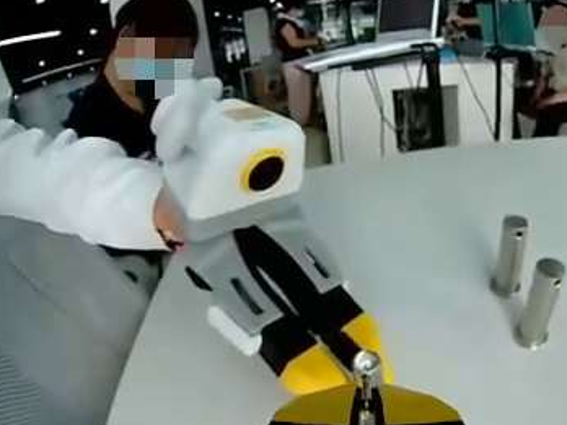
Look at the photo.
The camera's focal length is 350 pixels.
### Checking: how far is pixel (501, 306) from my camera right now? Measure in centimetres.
21.6

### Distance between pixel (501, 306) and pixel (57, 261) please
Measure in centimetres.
38.1

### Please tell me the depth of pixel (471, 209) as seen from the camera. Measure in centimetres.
34.5

